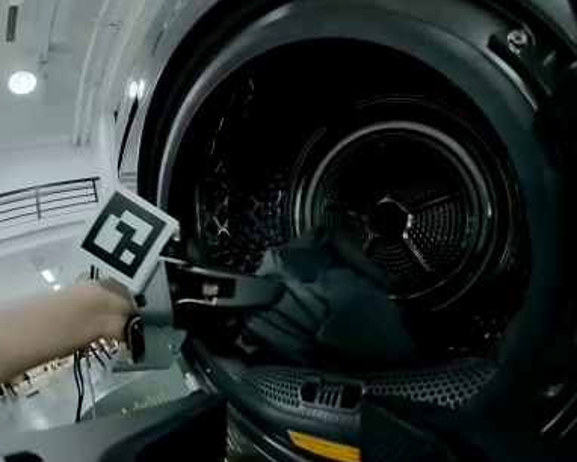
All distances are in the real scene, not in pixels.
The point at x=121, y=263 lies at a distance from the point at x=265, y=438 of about 26.4 centimeters.
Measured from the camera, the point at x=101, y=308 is 16.5 centimeters away.
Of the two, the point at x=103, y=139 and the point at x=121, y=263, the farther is the point at x=103, y=139.
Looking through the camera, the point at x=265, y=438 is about 21.1 centimeters away.
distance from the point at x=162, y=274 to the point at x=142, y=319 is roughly 4.3 centimeters
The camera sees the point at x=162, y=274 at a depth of 16.5 centimeters.
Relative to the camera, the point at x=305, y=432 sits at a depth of 17.9 centimeters.
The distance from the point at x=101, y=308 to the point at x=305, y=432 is 24.0 centimeters.
